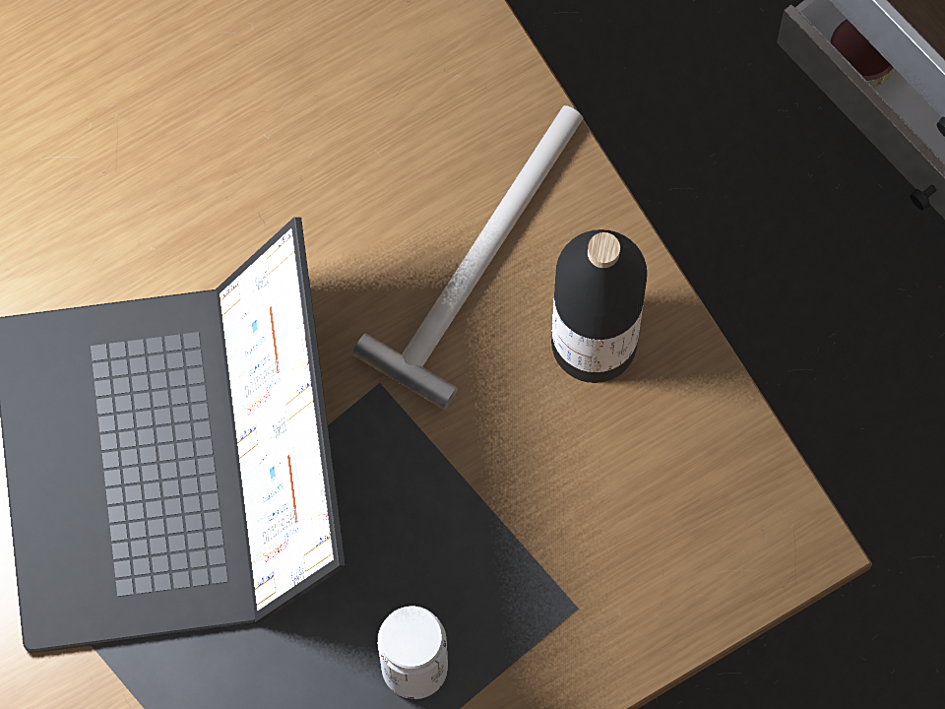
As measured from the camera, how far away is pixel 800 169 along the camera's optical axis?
4349 mm

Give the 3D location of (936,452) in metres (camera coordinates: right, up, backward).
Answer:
(0.565, -0.119, -4.246)

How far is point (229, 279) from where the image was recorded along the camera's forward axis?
11.620 ft

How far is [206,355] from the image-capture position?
11.665ft

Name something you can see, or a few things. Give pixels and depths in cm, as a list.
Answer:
- hammer [468,274]: 356.6 cm
- jar [412,652]: 332.8 cm

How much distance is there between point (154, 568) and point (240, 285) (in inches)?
11.72

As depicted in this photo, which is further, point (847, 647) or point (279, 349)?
point (847, 647)

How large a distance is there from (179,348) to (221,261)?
106mm

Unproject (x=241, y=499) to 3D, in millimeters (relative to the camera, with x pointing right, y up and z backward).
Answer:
(-232, -146, -3512)

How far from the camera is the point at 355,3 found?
3677 millimetres

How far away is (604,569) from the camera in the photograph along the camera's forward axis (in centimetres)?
350.5

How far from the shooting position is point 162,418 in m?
3.536

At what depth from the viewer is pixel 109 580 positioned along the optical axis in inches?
137.42

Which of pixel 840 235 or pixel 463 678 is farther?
pixel 840 235

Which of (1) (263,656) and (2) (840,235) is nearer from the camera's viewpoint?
(1) (263,656)

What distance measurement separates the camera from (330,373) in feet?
11.690

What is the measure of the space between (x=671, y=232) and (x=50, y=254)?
0.998 m

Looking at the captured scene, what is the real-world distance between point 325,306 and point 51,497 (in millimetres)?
341
